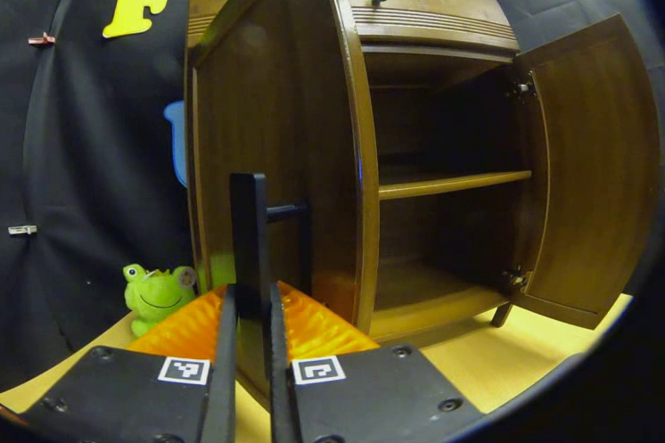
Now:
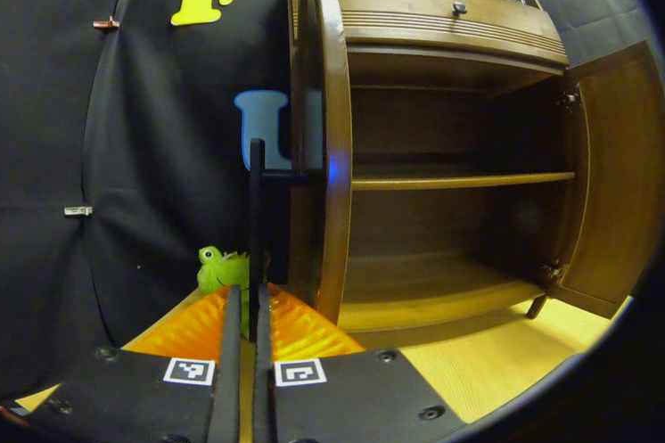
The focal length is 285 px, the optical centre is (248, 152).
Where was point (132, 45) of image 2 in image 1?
[66, 60]
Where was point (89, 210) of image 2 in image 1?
[33, 229]
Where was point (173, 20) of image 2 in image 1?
[105, 32]
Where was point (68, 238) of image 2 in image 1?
[16, 257]
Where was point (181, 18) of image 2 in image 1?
[113, 30]
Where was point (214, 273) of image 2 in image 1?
[137, 290]
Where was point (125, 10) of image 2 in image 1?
[61, 24]
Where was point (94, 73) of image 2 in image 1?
[31, 91]
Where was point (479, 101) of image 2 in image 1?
[423, 98]
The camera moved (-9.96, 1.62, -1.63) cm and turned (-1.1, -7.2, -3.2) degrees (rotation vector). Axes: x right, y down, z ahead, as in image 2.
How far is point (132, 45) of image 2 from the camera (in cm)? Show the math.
Same point in image 1: (66, 60)
Lens distortion: too large to triangulate
Depth ≈ 88.9 cm
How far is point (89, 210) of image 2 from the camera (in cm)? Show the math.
Same point in image 1: (33, 229)
Lens distortion: too large to triangulate
Depth ≈ 79.5 cm
